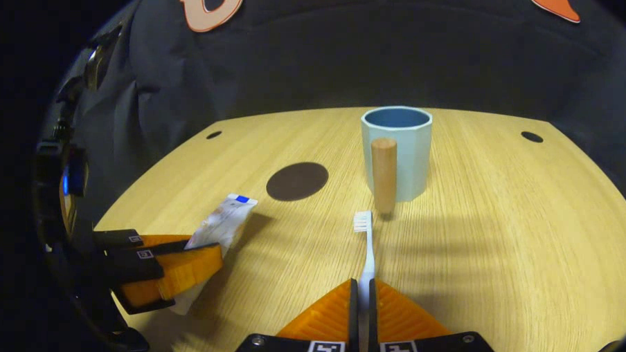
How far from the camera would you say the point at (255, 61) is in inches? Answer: 20.2 inches.
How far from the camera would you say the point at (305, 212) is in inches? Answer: 10.1 inches.
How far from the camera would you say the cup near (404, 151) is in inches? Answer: 7.6 inches.
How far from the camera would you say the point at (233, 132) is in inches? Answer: 22.7 inches.
